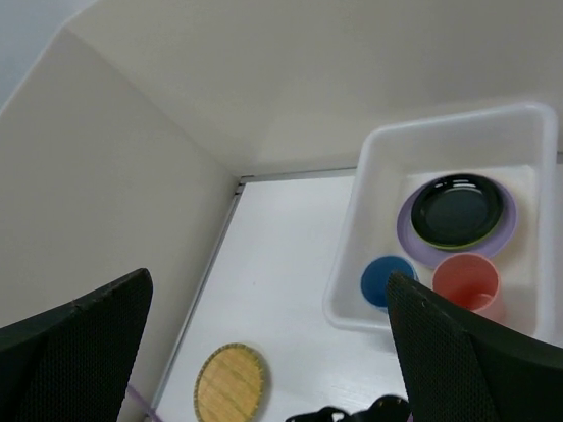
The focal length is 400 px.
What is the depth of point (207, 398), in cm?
82.2
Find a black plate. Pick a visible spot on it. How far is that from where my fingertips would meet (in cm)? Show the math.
Where the fingertips would meet: at (267, 277), depth ≈ 14.9 cm
Black plate: at (456, 212), depth ≈ 69.1 cm
Ahead = object depth - fingertip depth = 69.1 - 14.9 = 54.2 cm
Right of the fingertips ≈ 30.6 cm
Down from the fingertips ≈ -4.2 cm
Total distance = √(ahead² + right² + down²) = √(54.2² + 30.6² + (-4.2)²) = 62.4 cm
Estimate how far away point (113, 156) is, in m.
0.88
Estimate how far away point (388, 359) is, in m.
0.67
